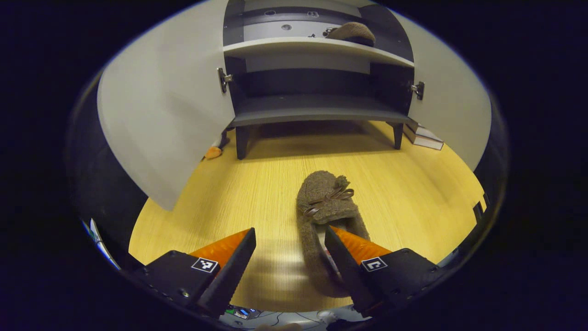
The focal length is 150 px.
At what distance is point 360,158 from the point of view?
13.18 inches

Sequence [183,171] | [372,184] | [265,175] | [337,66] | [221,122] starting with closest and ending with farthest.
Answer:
[183,171]
[221,122]
[372,184]
[265,175]
[337,66]

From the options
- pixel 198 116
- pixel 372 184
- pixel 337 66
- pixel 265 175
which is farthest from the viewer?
pixel 337 66

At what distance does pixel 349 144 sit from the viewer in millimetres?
383

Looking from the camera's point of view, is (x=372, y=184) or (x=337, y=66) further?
(x=337, y=66)

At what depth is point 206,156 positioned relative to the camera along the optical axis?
1.219 feet

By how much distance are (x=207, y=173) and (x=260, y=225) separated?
0.718 ft

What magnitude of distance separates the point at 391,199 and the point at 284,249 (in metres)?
0.220

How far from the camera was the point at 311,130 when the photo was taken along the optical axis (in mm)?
458

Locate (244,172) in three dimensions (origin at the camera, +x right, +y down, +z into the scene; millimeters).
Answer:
(-112, 14, 328)

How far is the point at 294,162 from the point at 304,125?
0.693 ft

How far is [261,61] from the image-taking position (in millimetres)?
389

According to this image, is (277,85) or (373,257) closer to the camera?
(373,257)

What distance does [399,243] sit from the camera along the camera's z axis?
162mm

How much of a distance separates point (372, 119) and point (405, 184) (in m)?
0.180

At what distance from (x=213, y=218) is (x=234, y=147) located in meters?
0.255

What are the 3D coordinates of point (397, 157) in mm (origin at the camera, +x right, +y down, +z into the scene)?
(285, -30, 328)

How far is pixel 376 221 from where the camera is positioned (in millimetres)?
205

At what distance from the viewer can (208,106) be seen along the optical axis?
176mm

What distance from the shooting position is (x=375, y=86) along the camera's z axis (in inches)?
15.62

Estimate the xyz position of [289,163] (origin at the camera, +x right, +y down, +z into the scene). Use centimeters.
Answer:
(-0.8, -1.0, 34.2)

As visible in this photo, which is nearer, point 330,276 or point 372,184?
point 330,276

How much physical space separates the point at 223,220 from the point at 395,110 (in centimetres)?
52.8
